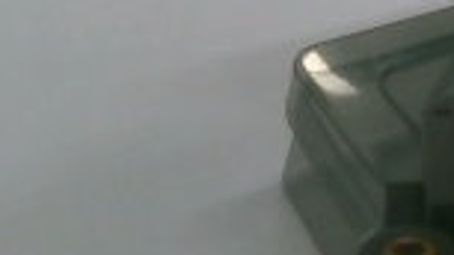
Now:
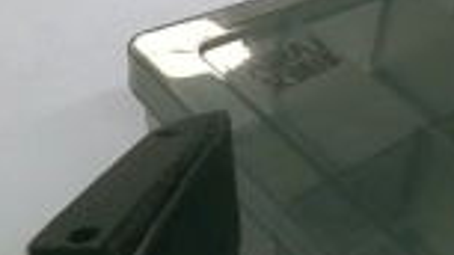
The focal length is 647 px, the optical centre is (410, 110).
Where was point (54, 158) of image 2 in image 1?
[172, 144]
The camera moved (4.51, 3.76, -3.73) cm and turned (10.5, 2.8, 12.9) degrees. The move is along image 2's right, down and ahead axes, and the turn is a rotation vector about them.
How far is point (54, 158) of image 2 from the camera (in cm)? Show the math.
Same point in image 1: (172, 144)
Lens distortion: small
With the camera's turn undone = (172, 144) rotated by (-10.5, -2.8, -12.9) degrees = (155, 326)
Disparity in y = 326 - 158 = 168 px
Pixels from centre = 326 - 110 = 216 px
Depth = (focal length * move down - pixels from centre * move ahead) / disparity = (647 * 3.76 - 216 * (-3.73)) / 168 = (2432.72 - (-805.68)) / 168 = 3238.4 / 168 = 19.3 cm
